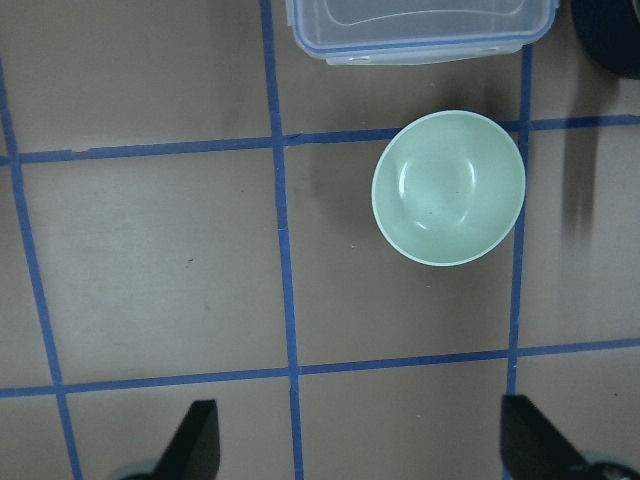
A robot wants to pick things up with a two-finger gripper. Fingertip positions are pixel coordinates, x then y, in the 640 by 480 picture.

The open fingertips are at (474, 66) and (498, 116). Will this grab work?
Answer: No

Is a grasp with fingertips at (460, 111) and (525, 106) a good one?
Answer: No

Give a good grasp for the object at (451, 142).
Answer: [[361, 198], [408, 195]]

